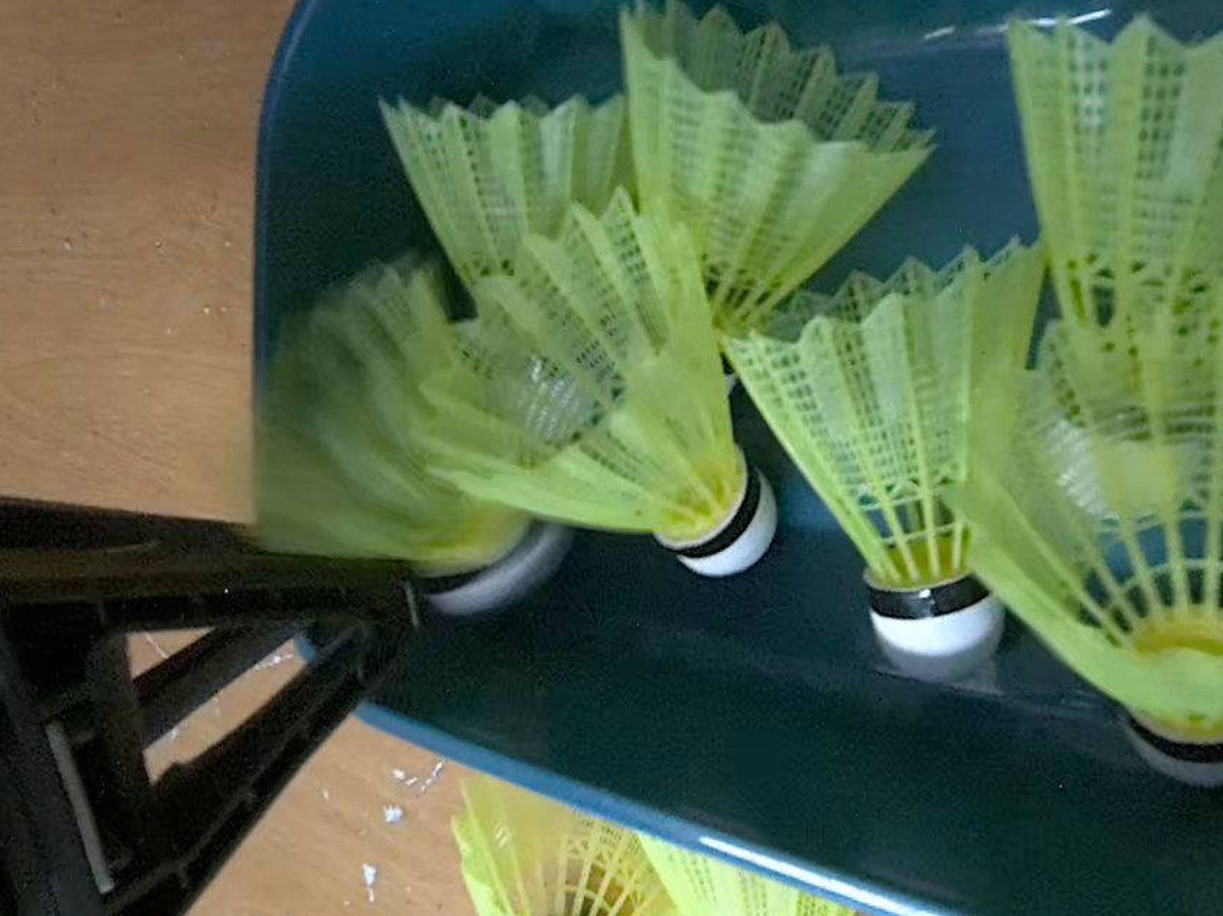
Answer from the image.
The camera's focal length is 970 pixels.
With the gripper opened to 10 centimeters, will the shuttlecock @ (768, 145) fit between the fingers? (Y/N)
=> Y.
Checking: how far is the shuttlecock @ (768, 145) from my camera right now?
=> Roughly 17 centimeters.
